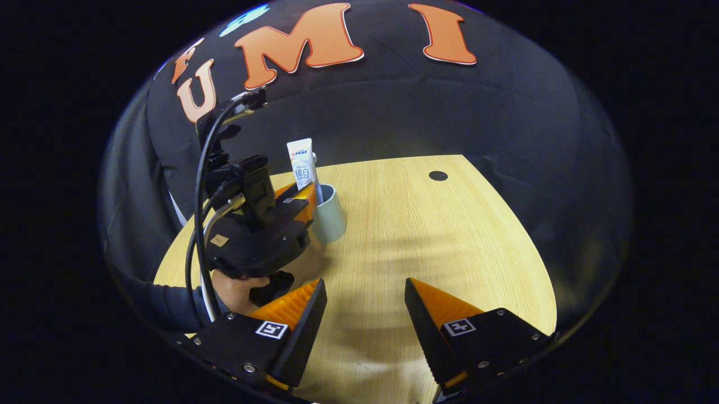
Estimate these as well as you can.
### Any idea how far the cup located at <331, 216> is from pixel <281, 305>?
205 millimetres

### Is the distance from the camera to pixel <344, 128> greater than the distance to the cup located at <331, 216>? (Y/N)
Y

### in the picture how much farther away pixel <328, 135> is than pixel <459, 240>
204 millimetres

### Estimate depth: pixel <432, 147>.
495 millimetres

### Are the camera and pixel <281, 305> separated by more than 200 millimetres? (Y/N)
N

